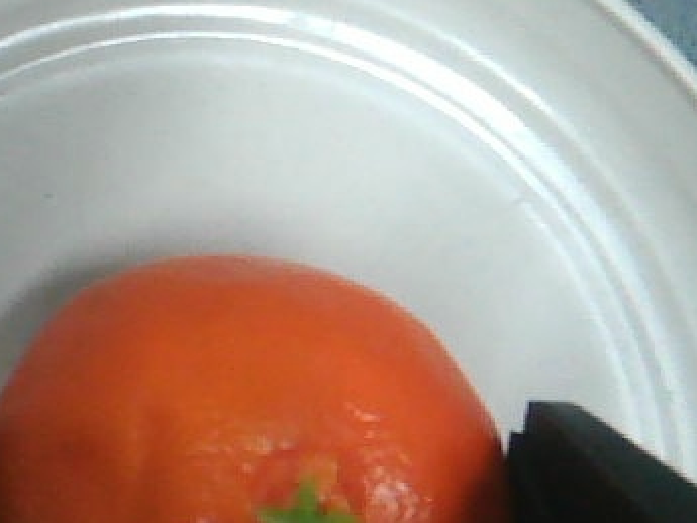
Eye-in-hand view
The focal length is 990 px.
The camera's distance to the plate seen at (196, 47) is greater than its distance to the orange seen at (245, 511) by 6.9 centimetres.
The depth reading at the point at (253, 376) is 10.2 centimetres.
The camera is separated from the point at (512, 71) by 17.6 centimetres.
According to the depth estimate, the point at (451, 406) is 11.3 centimetres from the camera.
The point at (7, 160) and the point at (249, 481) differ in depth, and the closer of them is the point at (249, 481).
